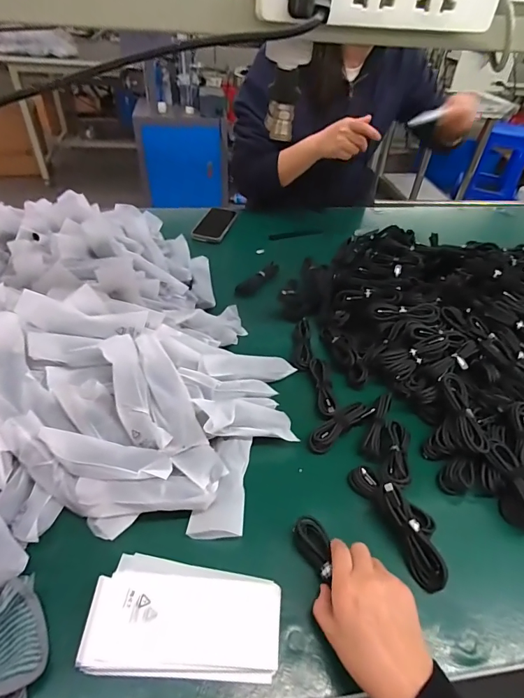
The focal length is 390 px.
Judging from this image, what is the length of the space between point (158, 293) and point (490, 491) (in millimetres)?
578

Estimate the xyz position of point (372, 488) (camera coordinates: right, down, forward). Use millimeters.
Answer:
(137, 174, 491)

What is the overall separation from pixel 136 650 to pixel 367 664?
208 mm

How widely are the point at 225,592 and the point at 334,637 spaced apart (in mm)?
114

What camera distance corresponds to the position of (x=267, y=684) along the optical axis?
0.357 metres

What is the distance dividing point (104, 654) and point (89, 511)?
136 mm

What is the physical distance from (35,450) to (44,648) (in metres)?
0.190

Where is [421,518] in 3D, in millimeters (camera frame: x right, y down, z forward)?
(186, 199, 459)

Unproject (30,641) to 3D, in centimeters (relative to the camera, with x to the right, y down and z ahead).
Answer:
(-21.4, 27.0, 36.3)

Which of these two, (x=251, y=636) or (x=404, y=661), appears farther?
(x=251, y=636)

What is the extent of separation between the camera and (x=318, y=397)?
59.3cm

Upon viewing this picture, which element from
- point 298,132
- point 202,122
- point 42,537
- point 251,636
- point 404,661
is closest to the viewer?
point 404,661

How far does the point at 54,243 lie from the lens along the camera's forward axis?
634mm

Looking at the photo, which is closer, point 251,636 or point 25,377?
point 251,636

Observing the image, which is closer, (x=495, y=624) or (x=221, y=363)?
(x=495, y=624)

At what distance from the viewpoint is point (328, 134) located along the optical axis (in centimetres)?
83.8

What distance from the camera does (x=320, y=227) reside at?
1.054m

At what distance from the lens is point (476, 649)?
1.268 ft

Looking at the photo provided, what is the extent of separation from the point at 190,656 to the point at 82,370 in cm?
32.7

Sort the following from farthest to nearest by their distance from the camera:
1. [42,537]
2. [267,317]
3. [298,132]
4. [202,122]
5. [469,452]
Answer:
[202,122] → [298,132] → [267,317] → [469,452] → [42,537]

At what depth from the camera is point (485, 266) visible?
28.87 inches

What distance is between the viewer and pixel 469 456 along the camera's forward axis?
1.709 ft

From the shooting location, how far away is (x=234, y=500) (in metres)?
0.468
